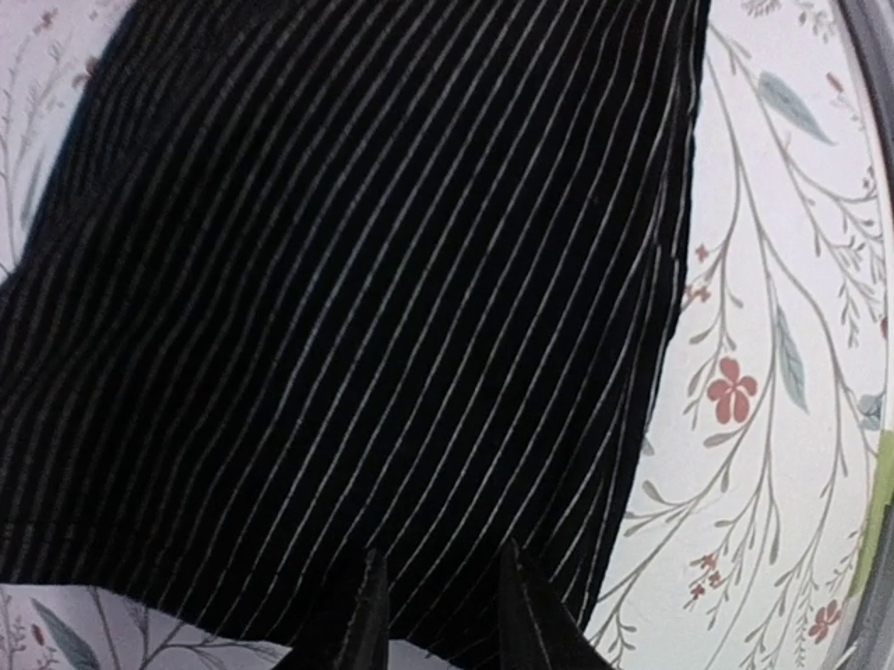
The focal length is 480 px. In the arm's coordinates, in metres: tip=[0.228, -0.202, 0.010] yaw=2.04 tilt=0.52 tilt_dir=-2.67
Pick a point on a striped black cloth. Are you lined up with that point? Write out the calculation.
Striped black cloth: at (340, 300)
Spot straight below the gripper: (444, 560)
Gap right in the image ≈ -0.023 m
Gap up in the image ≈ 0.058 m
Image right, in the arm's axes = (cos(yaw), sin(yaw)) = (cos(2.04), sin(2.04)) = (-0.452, 0.892)
Image up, in the arm's axes = (-sin(yaw), cos(yaw)) = (-0.892, -0.452)
Move = gap right * image right + gap up * image up = -0.023 * (-0.452, 0.892) + 0.058 * (-0.892, -0.452) = (-0.041, -0.047) m
New position = tip + move = (0.228, -0.202) + (-0.041, -0.047) = (0.187, -0.249) m
Distance to move = sqrt((-0.041)^2 + (-0.047)^2) = 0.062 m
Lined up (within 0.02 m)? 0.062 >= 0.02, so no
